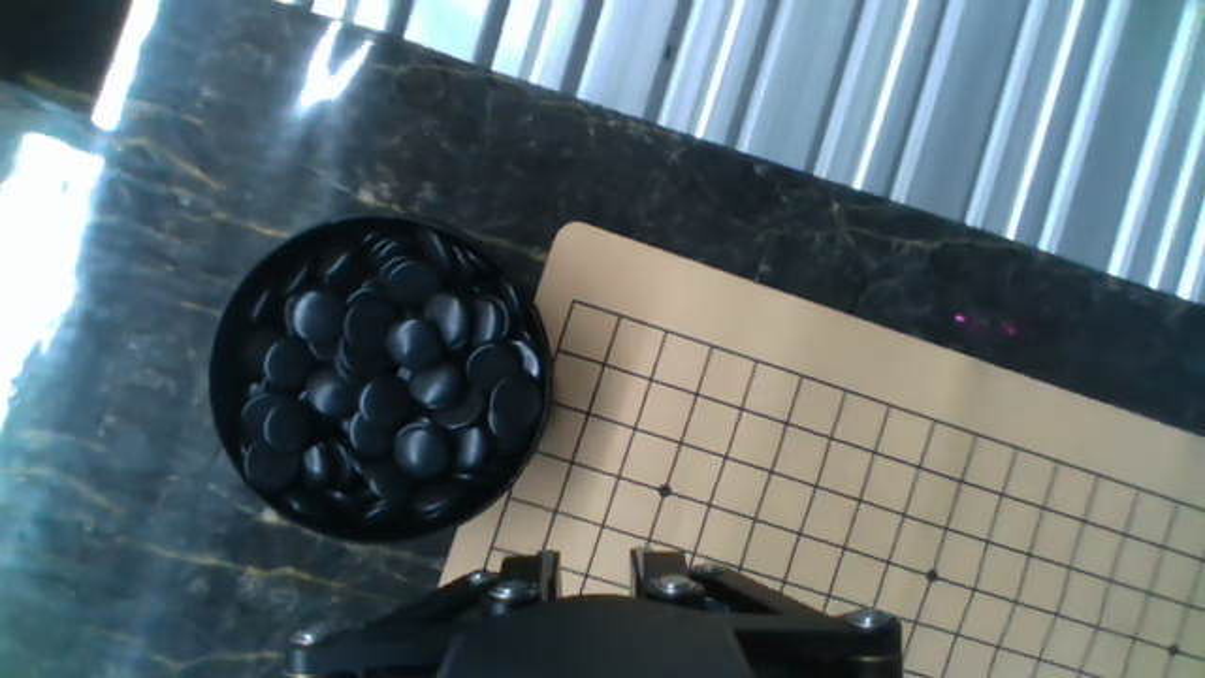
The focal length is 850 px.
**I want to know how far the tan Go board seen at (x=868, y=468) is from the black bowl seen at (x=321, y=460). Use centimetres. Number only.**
24.8

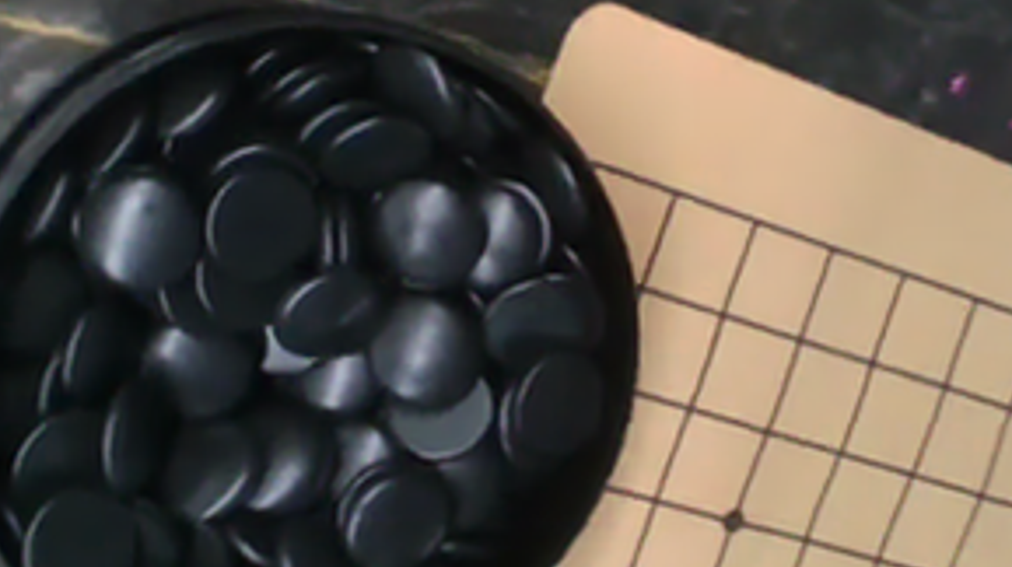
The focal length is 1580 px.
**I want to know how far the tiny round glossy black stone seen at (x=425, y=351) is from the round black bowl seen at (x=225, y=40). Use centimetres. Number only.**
7.1

